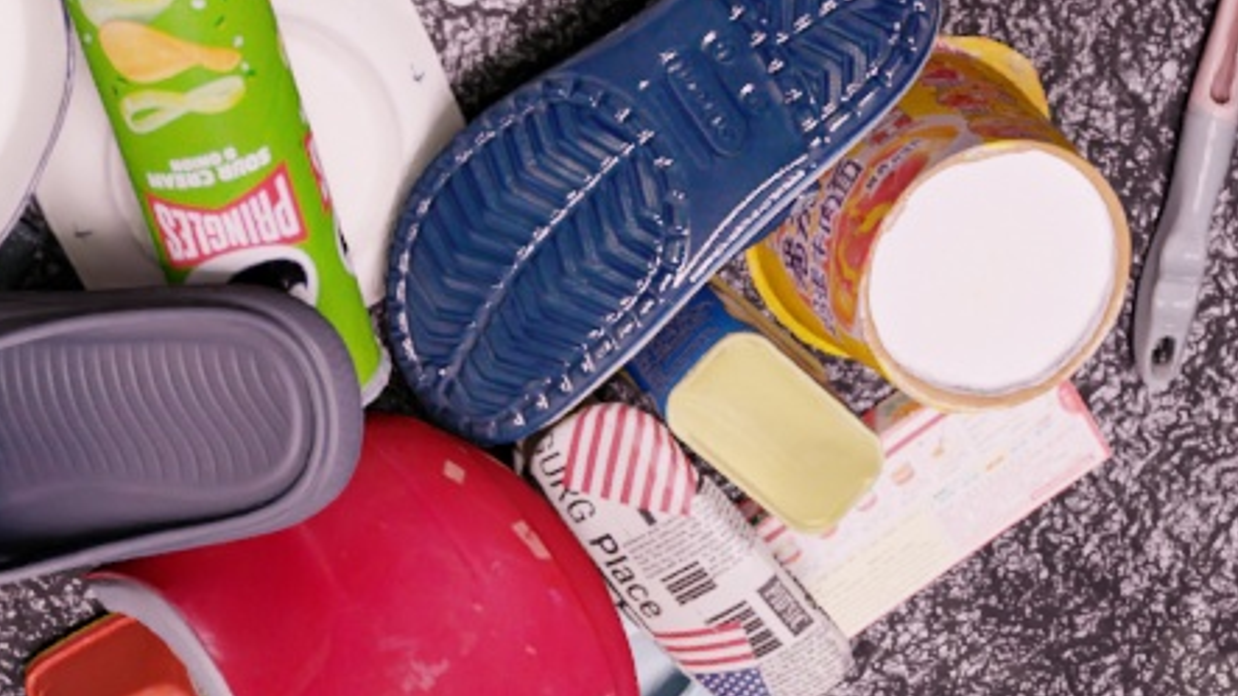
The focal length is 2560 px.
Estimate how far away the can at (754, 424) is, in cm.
104.0
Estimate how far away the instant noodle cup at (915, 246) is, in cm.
101.1
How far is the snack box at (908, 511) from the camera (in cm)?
110.7
